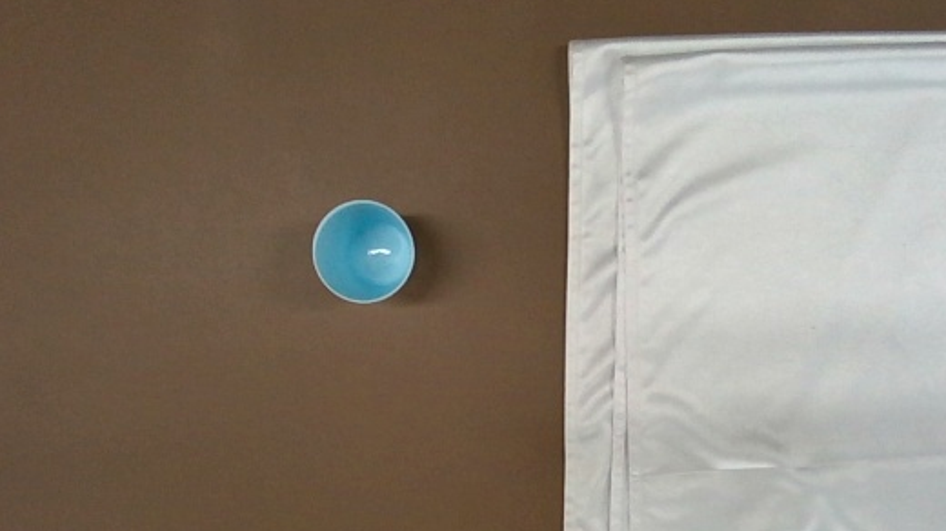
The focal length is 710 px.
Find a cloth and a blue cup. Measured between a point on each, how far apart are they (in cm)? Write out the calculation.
Cloth: pixel (814, 319), depth ≈ 60.3 cm
Blue cup: pixel (364, 246), depth ≈ 60.4 cm
Difference in the image plane ≈ 39.0 cm
Depth difference = 60.4 - 60.3 = 0.1 cm
Distance = √(difference in the image plane² + depth difference²) = √(39.0² + 0.1²) = 39.0 cm
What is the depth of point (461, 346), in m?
0.615
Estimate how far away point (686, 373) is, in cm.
60.9
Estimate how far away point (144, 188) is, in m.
0.609
